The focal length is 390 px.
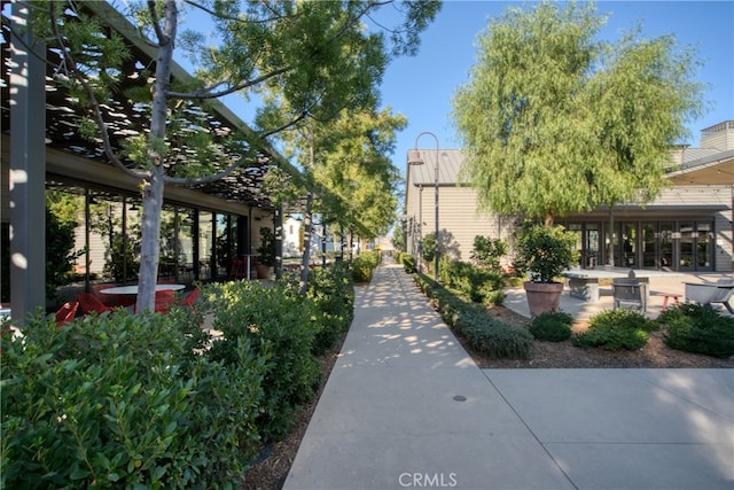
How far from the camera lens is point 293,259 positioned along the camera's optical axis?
31.2 meters

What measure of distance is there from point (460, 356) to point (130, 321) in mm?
4495

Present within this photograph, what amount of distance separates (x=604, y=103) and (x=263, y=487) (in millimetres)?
15182

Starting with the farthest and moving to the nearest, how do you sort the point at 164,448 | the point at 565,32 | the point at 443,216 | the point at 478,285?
the point at 443,216
the point at 565,32
the point at 478,285
the point at 164,448

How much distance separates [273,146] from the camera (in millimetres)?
5570

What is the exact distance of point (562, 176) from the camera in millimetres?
13539

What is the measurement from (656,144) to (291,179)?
46.0 ft

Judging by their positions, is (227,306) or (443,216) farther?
(443,216)

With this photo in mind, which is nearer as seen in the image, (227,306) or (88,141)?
(227,306)

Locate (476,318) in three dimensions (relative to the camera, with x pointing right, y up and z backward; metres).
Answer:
(1.78, -1.19, -6.36)

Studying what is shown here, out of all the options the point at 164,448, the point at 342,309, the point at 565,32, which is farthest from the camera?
the point at 565,32

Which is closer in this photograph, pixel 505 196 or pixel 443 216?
pixel 505 196

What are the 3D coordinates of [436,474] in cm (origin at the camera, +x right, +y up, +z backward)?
(48, -159, -271)

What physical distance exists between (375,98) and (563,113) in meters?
12.0

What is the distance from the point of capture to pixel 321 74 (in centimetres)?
343

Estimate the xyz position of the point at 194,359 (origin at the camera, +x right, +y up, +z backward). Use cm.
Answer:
(-112, -74, -253)

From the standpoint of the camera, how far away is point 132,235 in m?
10.6

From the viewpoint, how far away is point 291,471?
2754mm

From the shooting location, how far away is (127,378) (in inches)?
63.9

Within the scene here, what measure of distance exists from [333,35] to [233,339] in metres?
2.60

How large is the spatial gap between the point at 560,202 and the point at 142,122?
13.1 meters

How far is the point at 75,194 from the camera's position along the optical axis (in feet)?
29.2

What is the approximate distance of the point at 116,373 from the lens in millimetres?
1621
